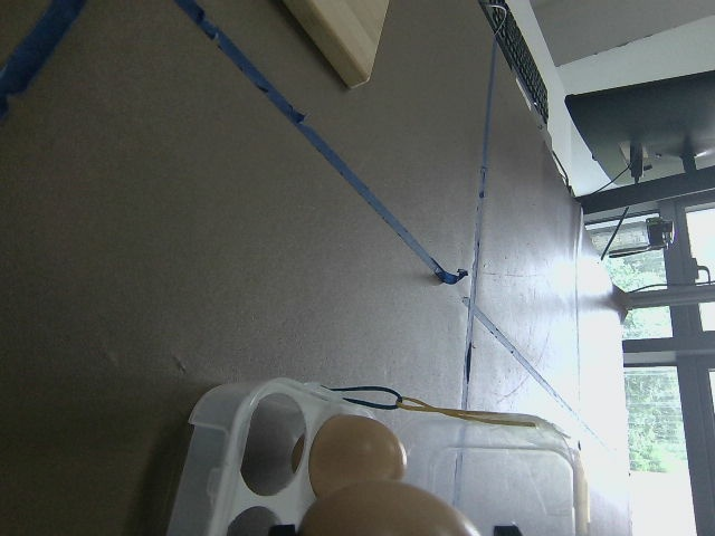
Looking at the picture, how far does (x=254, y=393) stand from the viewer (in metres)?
0.216

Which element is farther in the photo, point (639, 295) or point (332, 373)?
point (639, 295)

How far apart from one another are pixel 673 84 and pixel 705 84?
0.042 m

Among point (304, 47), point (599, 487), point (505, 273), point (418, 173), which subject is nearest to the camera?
point (304, 47)

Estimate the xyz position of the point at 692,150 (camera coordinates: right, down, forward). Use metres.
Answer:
(0.612, -0.222, 0.949)

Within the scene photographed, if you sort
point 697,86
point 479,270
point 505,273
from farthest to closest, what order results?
1. point 697,86
2. point 505,273
3. point 479,270

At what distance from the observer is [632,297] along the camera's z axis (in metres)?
1.178

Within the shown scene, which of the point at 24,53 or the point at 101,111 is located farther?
the point at 101,111

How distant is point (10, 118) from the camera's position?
0.601 ft

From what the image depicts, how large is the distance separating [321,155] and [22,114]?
0.584ft

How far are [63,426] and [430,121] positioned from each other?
39.7cm

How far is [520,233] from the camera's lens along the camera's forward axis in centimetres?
66.9

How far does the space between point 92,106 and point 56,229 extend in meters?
0.054

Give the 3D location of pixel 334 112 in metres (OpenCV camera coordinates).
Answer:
(-0.016, -0.108, 0.354)

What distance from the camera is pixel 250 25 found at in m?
0.296

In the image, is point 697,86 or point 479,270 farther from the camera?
point 697,86

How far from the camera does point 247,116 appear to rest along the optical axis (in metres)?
0.283

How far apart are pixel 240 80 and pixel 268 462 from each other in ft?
0.661

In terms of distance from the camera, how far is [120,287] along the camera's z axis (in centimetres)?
20.9

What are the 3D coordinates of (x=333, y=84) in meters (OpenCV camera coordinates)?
(-0.017, -0.128, 0.357)

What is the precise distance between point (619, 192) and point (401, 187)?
0.767 metres

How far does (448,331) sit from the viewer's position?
456 mm

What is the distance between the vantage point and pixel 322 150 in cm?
33.6
